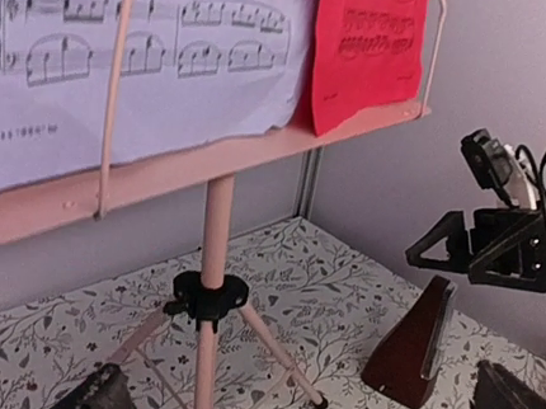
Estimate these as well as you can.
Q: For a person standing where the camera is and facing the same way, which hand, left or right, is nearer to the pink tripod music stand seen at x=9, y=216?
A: left
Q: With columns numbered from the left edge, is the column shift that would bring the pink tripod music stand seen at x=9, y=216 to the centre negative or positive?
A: positive
